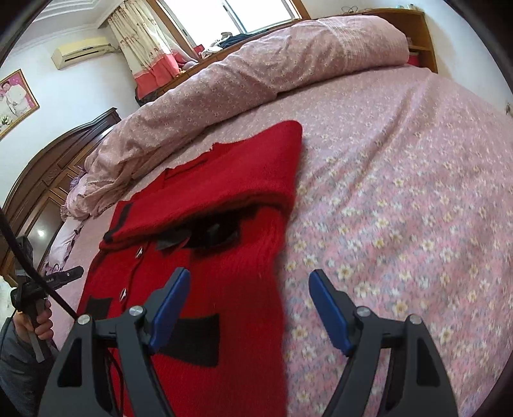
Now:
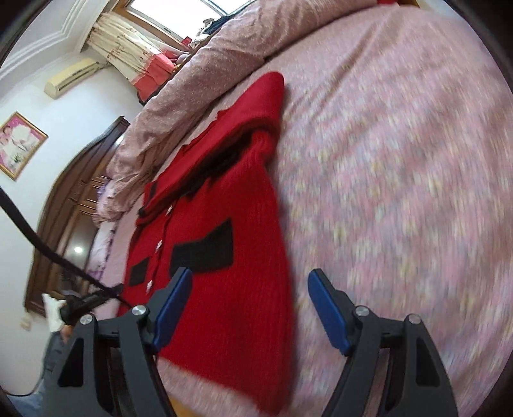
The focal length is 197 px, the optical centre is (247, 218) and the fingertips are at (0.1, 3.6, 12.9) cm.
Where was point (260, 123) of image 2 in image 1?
[272, 200]
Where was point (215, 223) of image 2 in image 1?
[197, 310]
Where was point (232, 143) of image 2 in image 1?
[231, 208]
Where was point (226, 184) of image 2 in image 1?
[219, 272]
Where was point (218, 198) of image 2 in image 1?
[205, 280]
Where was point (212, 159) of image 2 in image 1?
[202, 217]
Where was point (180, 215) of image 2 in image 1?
[151, 269]
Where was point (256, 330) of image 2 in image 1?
out of view
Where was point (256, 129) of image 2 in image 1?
[265, 205]
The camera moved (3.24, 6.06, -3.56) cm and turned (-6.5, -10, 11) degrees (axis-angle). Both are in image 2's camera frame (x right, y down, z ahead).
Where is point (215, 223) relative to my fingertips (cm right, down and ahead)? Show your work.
Match in image 1: (197, 310)
Lens distortion: too large to triangulate
Depth by eye ~ 19.9 cm
Right of the camera = (x - centre x) * depth / focal length = (215 - 247) * 19.9 / 197 = -3.2 cm
Down from the camera = (y - centre y) * depth / focal length = (223 - 218) * 19.9 / 197 = 0.5 cm
Offset = (right, down, depth) - fingertips = (-3.2, 0.5, 19.9) - (0.1, 3.6, 12.9) = (-3.3, -3.1, 7.0) cm
If I closed now, would that point be between the fingertips? no
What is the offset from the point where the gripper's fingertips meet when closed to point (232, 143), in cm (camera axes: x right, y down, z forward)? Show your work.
Match in image 1: (231, 208)
Lens distortion: too large to triangulate
Depth by eye ~ 22.7 cm
Right of the camera ~ -1.8 cm
Down from the camera ~ -9.2 cm
Offset = (right, down, depth) - fingertips = (-1.8, -9.2, 22.7) - (0.1, 3.6, 12.9) = (-1.9, -12.8, 9.8) cm
If I closed now, would that point be between the fingertips? no
